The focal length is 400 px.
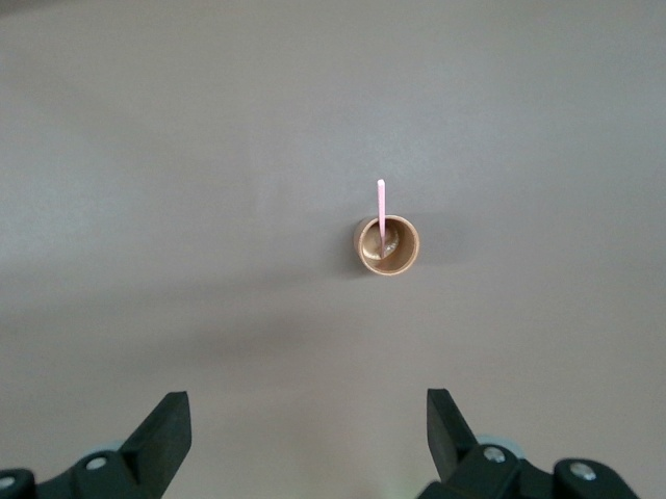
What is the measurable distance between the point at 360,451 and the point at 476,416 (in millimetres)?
211

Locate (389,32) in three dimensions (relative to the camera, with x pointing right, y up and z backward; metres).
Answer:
(0.084, 0.340, -0.622)

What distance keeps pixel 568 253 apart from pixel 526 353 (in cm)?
18.5

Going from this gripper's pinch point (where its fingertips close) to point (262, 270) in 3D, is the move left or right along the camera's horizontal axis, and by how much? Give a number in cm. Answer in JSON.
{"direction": "left", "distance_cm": 10.9}

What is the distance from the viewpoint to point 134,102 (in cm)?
63.2

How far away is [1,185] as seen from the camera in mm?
647

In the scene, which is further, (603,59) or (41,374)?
(41,374)

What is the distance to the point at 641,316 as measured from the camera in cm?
67.8

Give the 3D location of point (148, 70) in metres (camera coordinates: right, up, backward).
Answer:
(-0.294, 0.284, -0.626)

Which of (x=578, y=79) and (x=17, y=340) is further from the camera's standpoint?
(x=17, y=340)

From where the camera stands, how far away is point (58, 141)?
639mm

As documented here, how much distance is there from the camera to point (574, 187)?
0.652 meters

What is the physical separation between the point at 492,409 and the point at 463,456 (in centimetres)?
66.7

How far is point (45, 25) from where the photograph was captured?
2.028 feet

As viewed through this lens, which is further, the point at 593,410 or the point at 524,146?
the point at 593,410

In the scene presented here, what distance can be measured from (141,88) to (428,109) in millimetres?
455

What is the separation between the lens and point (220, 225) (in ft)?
2.153

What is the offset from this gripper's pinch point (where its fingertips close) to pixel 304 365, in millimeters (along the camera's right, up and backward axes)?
(-42, -135, -522)

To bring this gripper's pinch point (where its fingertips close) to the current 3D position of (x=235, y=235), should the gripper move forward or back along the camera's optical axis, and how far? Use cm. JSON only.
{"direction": "forward", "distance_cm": 49.5}

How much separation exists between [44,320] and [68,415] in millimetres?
171

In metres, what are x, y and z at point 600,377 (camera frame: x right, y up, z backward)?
(0.460, -0.220, -0.691)

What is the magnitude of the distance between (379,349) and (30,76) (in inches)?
27.95

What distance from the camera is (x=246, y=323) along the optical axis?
67.6 centimetres

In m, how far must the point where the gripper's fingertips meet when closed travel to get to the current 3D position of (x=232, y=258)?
0.526

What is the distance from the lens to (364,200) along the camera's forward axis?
0.653 meters
